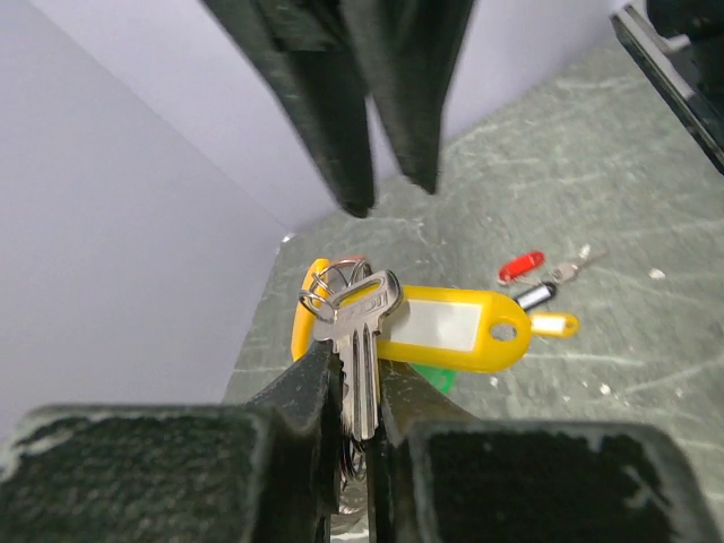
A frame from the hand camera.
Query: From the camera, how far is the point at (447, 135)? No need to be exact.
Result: 80 cm
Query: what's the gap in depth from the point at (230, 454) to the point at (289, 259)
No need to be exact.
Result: 87 cm
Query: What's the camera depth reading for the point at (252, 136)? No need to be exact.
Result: 86 cm
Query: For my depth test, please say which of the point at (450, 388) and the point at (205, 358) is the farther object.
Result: the point at (205, 358)
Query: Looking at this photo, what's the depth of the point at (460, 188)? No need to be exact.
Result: 63 cm
